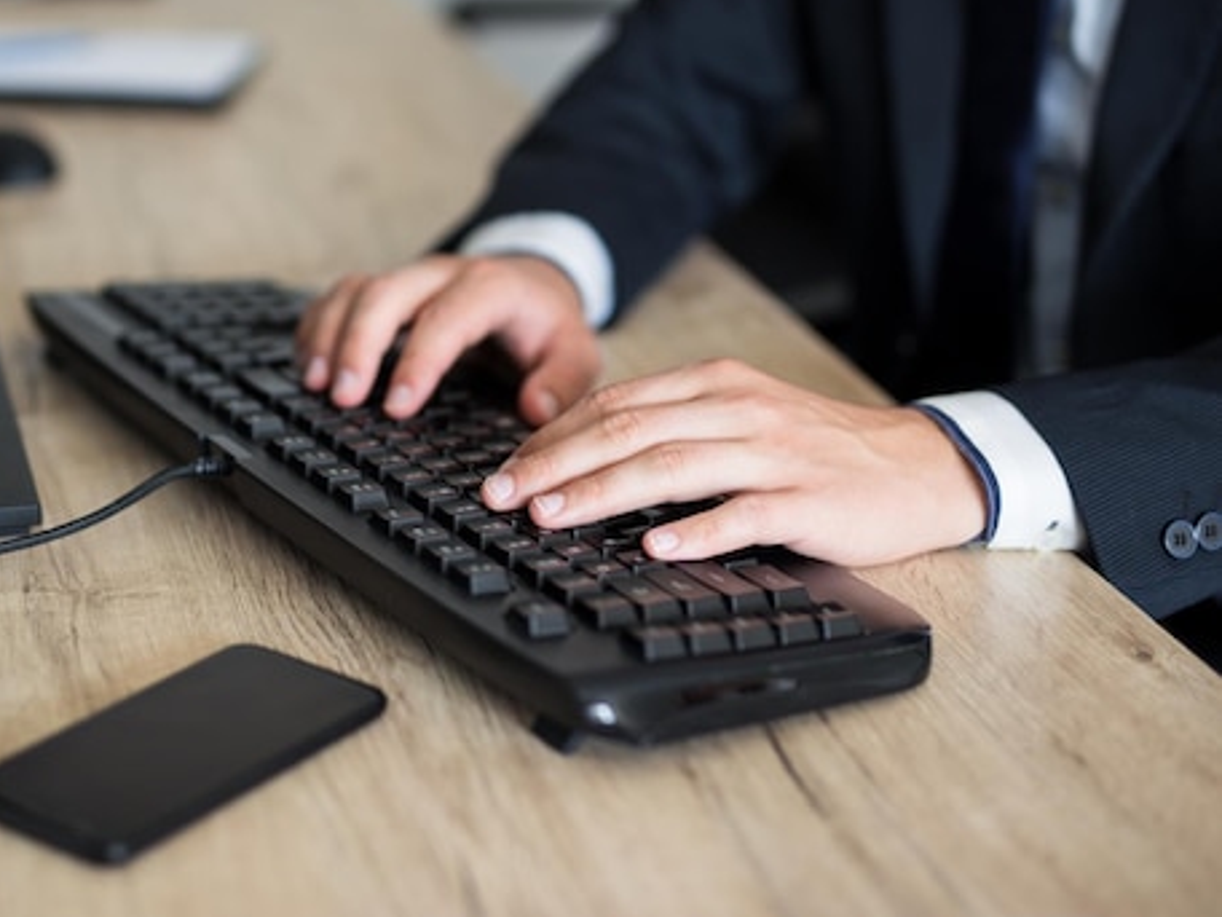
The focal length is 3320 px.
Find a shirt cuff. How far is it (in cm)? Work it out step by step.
Pixel: (1011, 473)
Endpoints: (958, 395), (1065, 551)
Span in pixels = sqrt((1065 - 958)^2 + (551 - 395)^2) = 189 px
True span ≈ 7.7 cm
Depth = focal length * true span / span in pixels = 3320 * 7.7 / 189 = 135.3 cm
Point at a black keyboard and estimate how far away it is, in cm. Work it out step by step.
Pixel: (481, 556)
Endpoints: (30, 307), (907, 685)
Span in pixels = sqrt((907 - 30)^2 + (685 - 307)^2) = 955 px
True span ≈ 35.8 cm
Depth = focal length * true span / span in pixels = 3320 * 35.8 / 955 = 124.5 cm
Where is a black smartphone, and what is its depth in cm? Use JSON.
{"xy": [172, 754], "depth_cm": 116.6}
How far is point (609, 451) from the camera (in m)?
1.29
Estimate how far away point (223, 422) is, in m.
1.39
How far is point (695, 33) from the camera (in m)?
1.93
